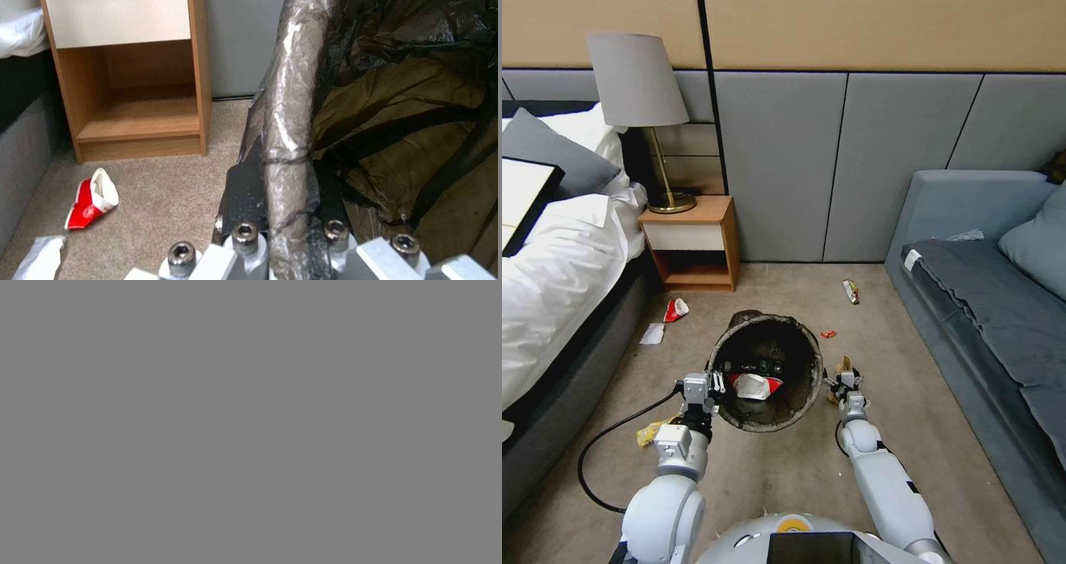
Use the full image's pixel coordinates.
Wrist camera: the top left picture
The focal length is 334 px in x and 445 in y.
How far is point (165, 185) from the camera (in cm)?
91.4
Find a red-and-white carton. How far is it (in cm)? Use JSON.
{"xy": [91, 200], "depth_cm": 84.3}
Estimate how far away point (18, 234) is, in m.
0.783
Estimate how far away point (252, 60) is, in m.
1.232
